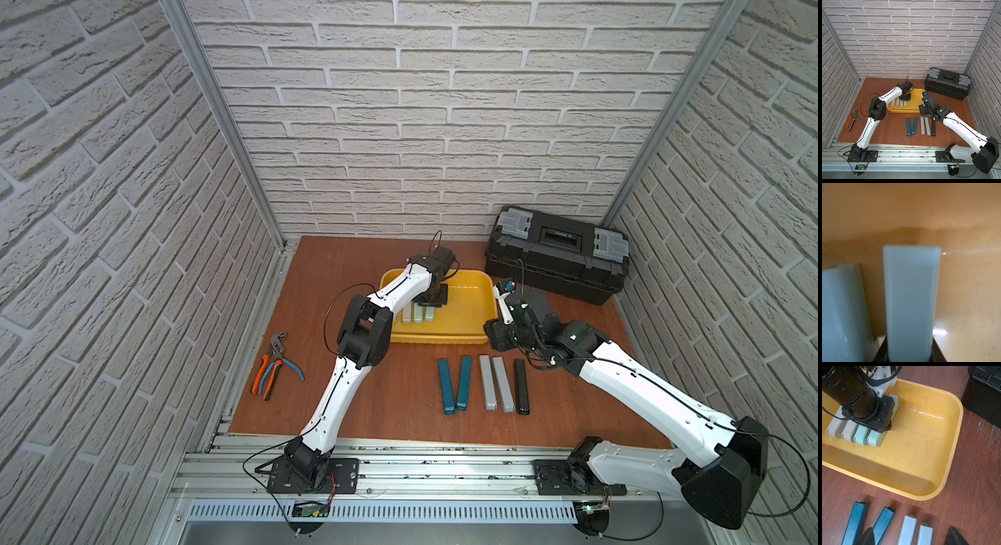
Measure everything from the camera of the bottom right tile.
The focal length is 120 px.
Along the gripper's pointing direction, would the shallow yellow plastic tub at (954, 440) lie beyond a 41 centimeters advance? No
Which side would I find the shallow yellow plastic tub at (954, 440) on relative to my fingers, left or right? Right
